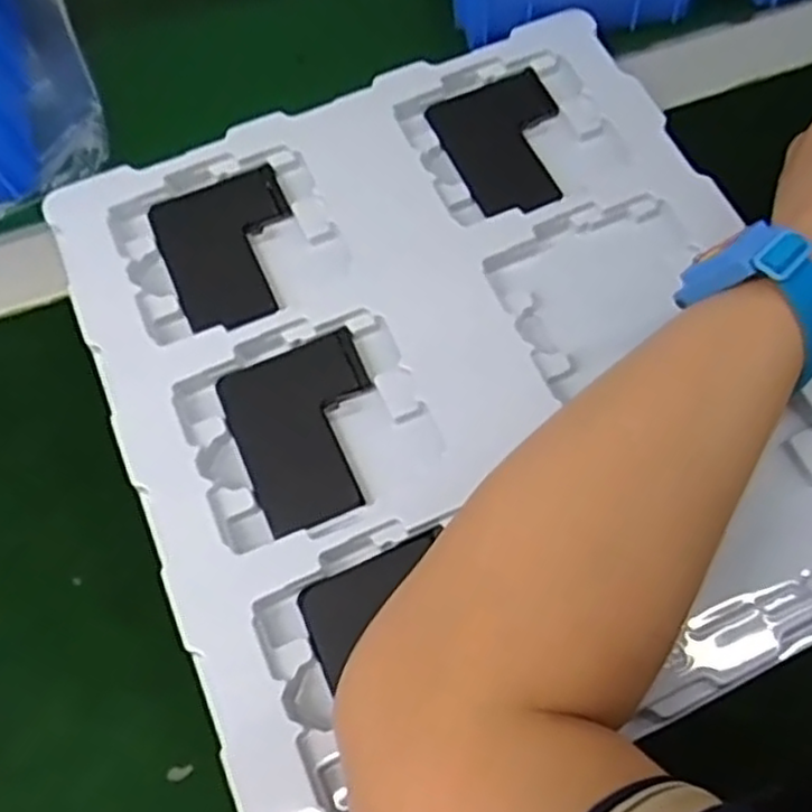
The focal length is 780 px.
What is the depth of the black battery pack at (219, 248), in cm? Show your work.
Endpoints: (208, 186), (257, 320)
Real size ~ 6.5 cm
Apparent size = sqrt((257 - 208)**2 + (320 - 186)**2) = 143 px
Distance from the camera = focal length * real size / apparent size = 780 * 6.5 / 143 = 35.5 cm
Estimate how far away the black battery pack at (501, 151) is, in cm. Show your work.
Endpoints: (481, 86), (531, 211)
Real size ~ 6.6 cm
Apparent size = sqrt((531 - 481)**2 + (211 - 86)**2) = 135 px
Distance from the camera = focal length * real size / apparent size = 780 * 6.6 / 135 = 38.1 cm
